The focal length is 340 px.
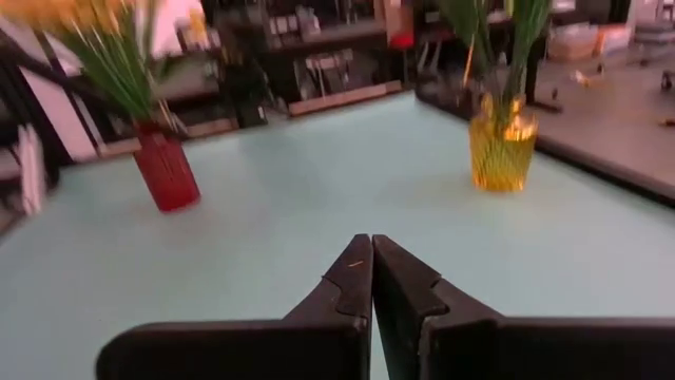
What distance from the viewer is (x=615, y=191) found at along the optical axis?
0.362 m

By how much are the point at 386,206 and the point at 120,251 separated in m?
0.316

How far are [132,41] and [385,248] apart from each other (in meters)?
0.411

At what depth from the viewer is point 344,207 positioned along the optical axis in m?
0.414

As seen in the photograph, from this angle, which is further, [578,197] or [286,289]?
[578,197]

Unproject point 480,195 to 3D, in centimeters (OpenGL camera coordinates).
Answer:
(15.7, -0.6, -39.3)

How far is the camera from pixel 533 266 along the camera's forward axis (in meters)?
0.290

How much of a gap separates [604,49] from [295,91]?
15.141ft

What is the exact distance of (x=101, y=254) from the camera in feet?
1.301

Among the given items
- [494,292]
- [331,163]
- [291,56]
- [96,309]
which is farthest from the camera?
[291,56]

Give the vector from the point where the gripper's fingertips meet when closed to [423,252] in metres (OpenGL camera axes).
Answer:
(0.065, -0.040, -0.214)

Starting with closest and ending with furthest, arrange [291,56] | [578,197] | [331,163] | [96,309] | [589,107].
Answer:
[96,309] → [578,197] → [331,163] → [291,56] → [589,107]

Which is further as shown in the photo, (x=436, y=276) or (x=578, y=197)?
(x=578, y=197)

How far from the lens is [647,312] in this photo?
238 millimetres

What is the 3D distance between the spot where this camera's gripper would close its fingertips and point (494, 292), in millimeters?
205

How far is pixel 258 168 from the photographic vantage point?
547mm

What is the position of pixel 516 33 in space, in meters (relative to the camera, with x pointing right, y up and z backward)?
(0.157, 0.143, -0.310)

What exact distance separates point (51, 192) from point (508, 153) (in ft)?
2.376

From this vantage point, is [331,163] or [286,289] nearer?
[286,289]

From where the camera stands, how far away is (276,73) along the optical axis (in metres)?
1.017

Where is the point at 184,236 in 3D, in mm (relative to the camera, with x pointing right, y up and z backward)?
(-189, -55, -405)

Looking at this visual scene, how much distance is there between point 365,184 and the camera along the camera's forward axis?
0.458 meters

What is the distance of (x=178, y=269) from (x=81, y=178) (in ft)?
1.390

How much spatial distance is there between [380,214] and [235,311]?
18.1 cm

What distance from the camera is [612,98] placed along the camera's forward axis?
288.0 centimetres

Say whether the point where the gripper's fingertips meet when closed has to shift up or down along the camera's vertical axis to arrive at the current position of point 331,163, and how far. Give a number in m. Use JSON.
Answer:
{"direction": "up", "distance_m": 0.060}

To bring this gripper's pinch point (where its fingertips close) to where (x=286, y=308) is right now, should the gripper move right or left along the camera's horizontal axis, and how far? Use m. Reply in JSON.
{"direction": "left", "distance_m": 0.059}
